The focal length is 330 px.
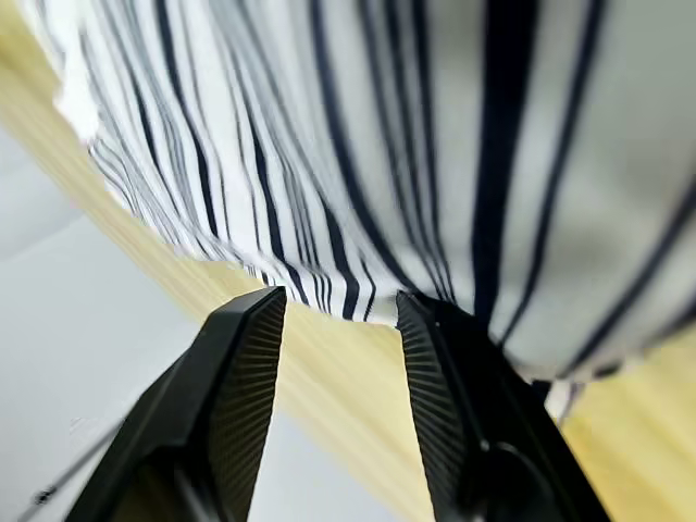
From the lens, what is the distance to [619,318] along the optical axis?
0.06 meters

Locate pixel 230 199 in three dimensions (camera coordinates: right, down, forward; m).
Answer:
(-0.045, -0.029, 0.121)

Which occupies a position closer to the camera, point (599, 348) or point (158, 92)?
point (599, 348)

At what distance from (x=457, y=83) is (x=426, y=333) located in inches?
1.85

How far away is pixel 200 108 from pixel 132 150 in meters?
0.08

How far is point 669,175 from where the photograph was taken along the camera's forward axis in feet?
0.15

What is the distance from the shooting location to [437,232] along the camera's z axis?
0.07 m

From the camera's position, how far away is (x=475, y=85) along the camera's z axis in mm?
52

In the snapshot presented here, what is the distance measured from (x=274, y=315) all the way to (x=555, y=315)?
0.06 metres

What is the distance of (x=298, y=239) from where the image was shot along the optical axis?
0.11m

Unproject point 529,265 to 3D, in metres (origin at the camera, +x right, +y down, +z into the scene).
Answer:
(0.035, -0.002, 0.065)

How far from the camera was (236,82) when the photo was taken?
8.6cm

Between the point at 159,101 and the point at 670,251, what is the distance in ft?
0.48

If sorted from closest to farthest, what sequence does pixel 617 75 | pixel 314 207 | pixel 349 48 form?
pixel 617 75
pixel 349 48
pixel 314 207

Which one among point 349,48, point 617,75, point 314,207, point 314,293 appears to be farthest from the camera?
point 314,293

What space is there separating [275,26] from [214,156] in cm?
5.6

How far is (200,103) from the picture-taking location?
101 mm

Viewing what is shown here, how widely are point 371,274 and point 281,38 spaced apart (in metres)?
0.06

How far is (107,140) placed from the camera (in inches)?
6.59

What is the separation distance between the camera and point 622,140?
4.5 centimetres

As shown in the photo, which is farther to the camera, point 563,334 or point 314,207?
point 314,207

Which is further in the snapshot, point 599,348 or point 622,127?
point 599,348

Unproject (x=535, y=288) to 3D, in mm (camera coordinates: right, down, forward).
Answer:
(37, 2, 66)
